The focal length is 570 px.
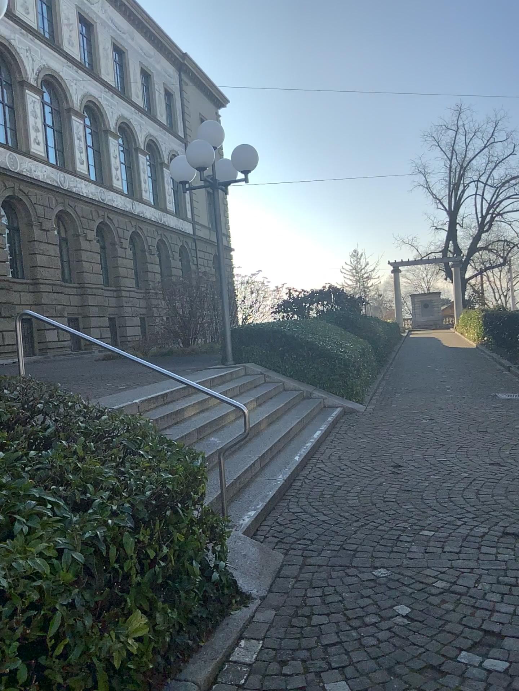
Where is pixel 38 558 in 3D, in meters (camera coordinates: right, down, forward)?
(-0.77, 0.77, 2.01)

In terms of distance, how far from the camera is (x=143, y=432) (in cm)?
332

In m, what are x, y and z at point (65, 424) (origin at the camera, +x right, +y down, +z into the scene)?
(-1.01, 0.45, 3.00)

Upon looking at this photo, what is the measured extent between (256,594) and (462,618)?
44.2 inches

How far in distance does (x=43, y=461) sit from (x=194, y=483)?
2.90ft

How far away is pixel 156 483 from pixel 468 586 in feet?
6.10

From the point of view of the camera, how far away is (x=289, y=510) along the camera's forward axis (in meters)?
4.65

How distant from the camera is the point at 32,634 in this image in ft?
6.01

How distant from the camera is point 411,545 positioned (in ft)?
12.6

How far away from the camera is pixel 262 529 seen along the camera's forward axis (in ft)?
14.1

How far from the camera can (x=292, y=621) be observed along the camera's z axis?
3021 mm

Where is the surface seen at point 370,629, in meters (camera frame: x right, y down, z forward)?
(0.56, 1.46, 2.88)

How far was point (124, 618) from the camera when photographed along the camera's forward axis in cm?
230

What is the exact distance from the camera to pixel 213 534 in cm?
317

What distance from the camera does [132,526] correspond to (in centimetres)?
256
